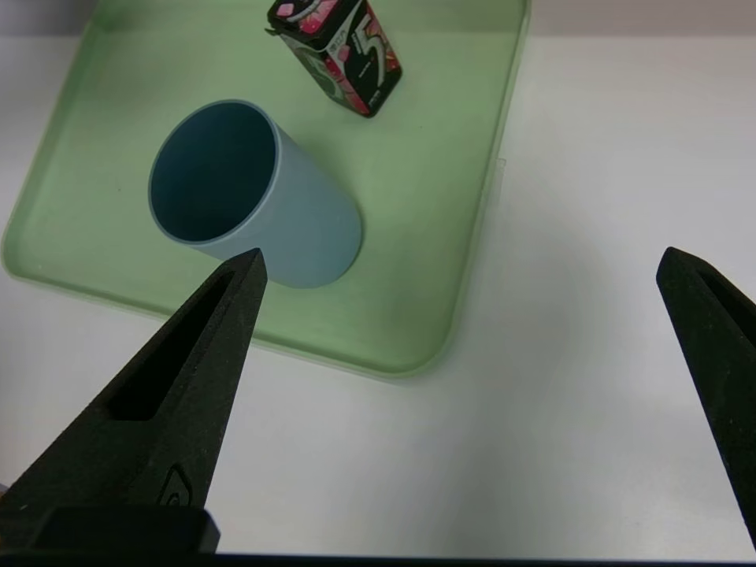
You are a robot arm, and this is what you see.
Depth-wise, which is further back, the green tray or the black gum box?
The green tray

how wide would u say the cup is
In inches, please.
2.6 in

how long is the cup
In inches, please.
4.4 in

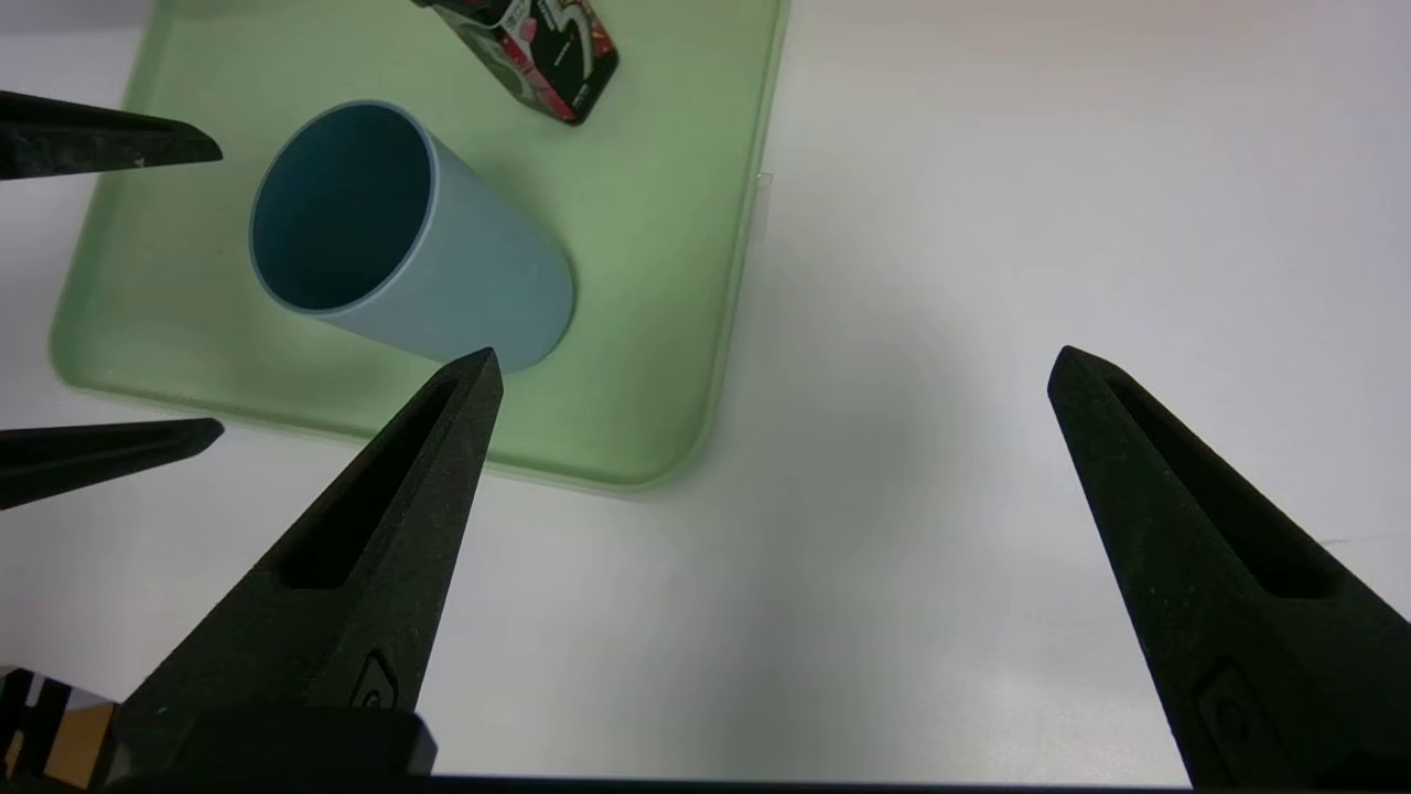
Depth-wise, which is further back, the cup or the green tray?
The green tray

